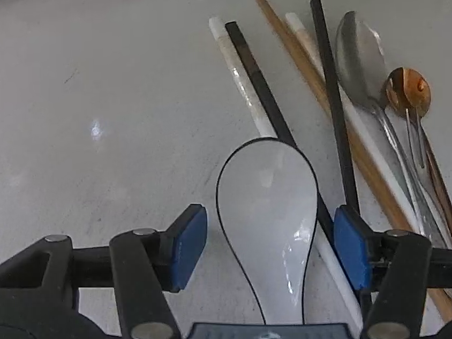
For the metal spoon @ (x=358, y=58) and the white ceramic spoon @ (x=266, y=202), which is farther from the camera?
The metal spoon.

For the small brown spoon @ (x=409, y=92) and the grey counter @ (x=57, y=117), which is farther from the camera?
The small brown spoon.

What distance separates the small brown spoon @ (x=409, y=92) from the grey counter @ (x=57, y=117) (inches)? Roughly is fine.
7 inches.

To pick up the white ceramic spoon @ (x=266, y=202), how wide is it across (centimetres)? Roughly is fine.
4 centimetres.

